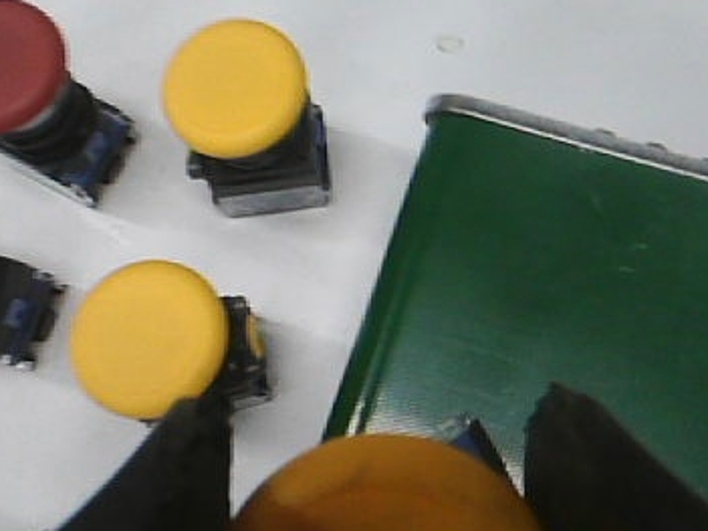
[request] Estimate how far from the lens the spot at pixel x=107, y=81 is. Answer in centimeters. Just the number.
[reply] 33.8
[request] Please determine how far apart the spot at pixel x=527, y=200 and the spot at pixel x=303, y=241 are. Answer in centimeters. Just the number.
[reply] 9.5
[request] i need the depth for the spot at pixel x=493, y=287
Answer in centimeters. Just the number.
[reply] 24.2
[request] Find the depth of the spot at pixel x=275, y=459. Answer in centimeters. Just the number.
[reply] 30.4
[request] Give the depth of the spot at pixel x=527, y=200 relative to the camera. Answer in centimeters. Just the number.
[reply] 24.6
